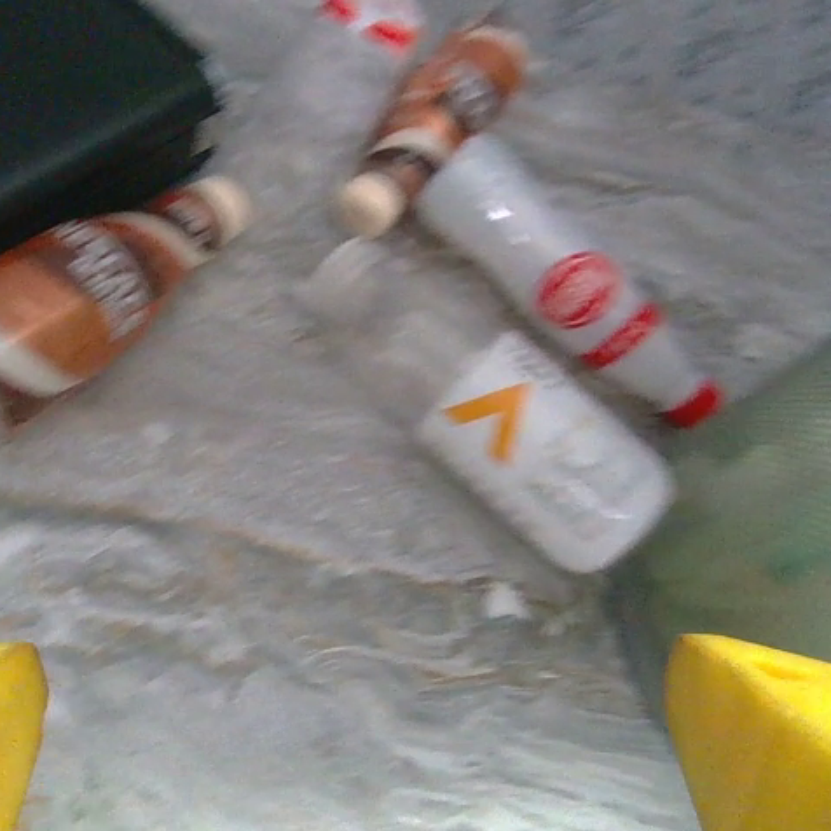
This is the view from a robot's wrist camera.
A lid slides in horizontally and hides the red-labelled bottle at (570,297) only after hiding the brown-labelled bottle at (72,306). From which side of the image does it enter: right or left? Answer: left
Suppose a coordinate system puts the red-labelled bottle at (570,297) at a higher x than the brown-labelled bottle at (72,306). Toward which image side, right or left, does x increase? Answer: right
